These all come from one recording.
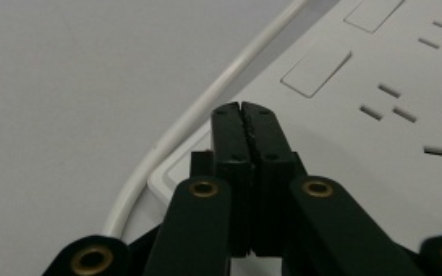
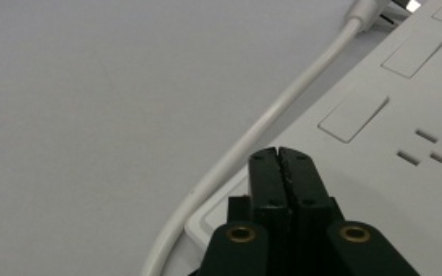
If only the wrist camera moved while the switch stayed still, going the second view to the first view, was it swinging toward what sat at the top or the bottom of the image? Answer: the bottom
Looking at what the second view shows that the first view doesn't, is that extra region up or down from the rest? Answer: up
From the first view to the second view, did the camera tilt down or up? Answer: up
